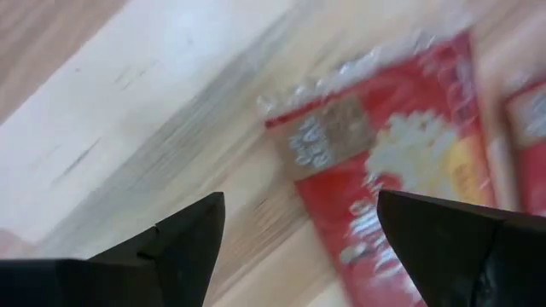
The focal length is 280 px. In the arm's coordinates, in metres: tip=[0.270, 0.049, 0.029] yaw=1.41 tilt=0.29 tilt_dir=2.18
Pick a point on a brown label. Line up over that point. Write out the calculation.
Brown label: at (322, 143)
Spot straight below the gripper: (289, 191)
Error right in the picture: about 0.015 m
Error up in the picture: about 0.022 m
Picture right, in the arm's axes = (cos(yaw), sin(yaw)) = (cos(1.41), sin(1.41)) = (0.160, 0.987)
Picture up, in the arm's axes = (-sin(yaw), cos(yaw)) = (-0.987, 0.160)
Move = error right * picture right + error up * picture up = 0.015 * (0.160, 0.987) + 0.022 * (-0.987, 0.160) = (-0.019, 0.018) m
Goal = tip + move = (0.270, 0.049) + (-0.019, 0.018) = (0.251, 0.067) m
Length of the move = sqrt((-0.019)^2 + 0.018^2) = 0.026 m
Lined up already (within 0.02 m)? 0.026 >= 0.02, so no
